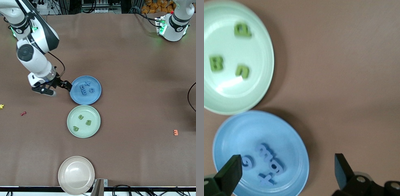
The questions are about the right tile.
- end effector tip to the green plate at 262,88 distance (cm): 16
